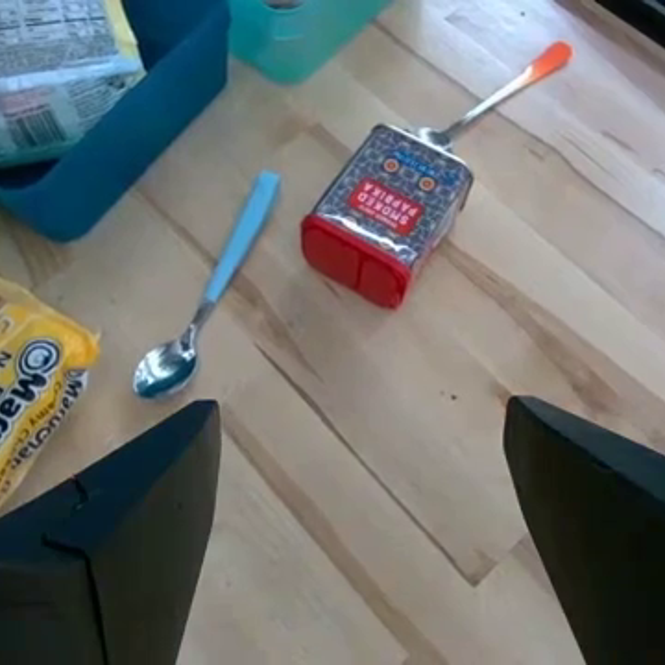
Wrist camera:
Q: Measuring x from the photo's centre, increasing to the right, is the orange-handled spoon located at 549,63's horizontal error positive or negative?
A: positive
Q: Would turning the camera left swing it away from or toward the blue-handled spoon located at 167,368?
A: toward
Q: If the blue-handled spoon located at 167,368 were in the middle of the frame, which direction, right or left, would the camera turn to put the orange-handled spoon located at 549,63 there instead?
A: right
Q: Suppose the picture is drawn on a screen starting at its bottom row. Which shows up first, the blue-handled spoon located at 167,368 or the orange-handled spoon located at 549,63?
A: the blue-handled spoon
